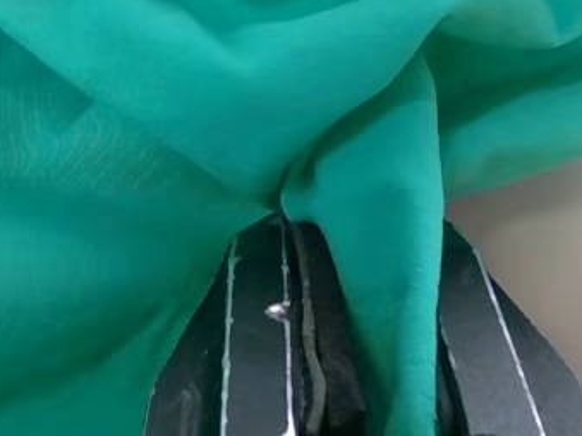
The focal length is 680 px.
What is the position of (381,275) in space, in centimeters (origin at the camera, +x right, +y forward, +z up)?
(0.9, 7.1, -0.6)

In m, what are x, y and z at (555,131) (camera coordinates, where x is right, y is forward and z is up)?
(0.035, 0.087, 0.011)

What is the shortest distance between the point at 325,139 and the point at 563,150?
33 millimetres

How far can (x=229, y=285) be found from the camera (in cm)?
7.4

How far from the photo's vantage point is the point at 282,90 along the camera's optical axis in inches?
3.09

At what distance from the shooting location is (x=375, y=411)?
67 mm

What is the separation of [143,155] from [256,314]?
32 millimetres

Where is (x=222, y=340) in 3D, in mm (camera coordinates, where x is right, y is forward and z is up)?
(-7, 68, -12)

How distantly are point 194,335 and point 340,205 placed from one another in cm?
2.2

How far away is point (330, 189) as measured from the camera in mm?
80

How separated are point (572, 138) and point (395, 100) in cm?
2.6

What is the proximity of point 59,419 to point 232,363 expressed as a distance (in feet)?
0.135

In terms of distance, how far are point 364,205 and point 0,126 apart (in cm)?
5.7

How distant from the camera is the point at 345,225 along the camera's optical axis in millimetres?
77

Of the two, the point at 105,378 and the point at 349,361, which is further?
the point at 105,378

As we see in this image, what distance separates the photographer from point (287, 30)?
80mm

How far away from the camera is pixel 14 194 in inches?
3.77

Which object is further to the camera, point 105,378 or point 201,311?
point 105,378

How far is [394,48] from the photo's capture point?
75 millimetres

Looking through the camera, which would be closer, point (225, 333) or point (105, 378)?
point (225, 333)

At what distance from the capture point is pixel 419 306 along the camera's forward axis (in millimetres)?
67
